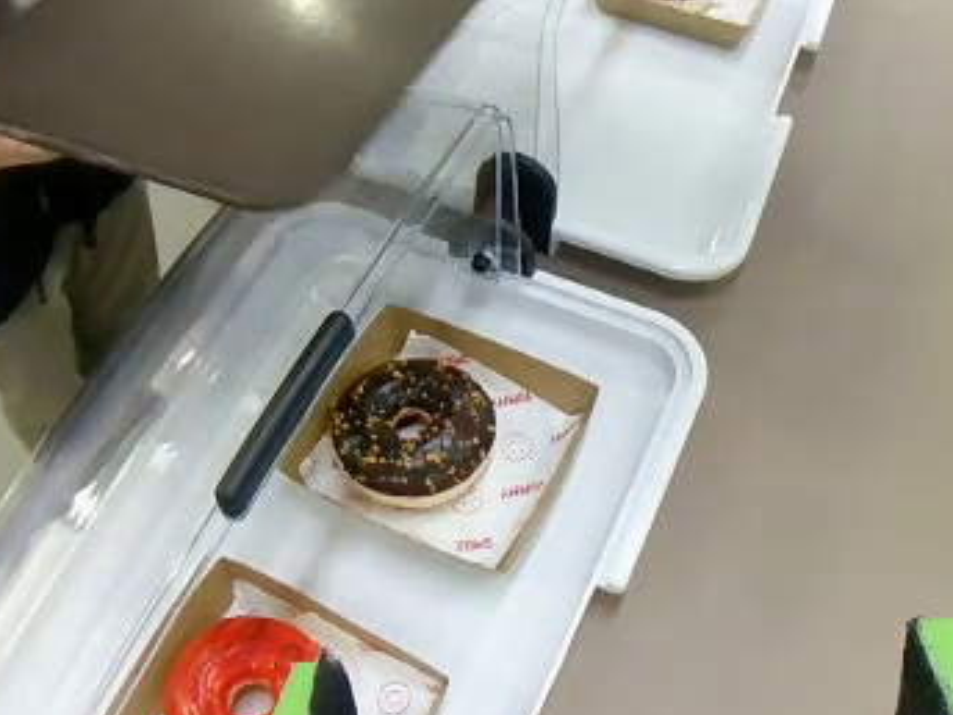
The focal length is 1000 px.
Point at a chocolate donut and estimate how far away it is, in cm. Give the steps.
Pixel: (414, 428)
Edge pixels: (331, 432), (494, 432)
Apparent size = 494 − 331 = 163 px
Real size ≈ 9.3 cm
Distance = focal length × real size / apparent size = 1000 × 9.3 / 163 = 57.1 cm
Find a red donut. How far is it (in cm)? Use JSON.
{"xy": [247, 649], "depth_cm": 48.6}
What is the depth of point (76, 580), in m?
0.52
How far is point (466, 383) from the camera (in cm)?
58.4
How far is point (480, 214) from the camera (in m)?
0.61
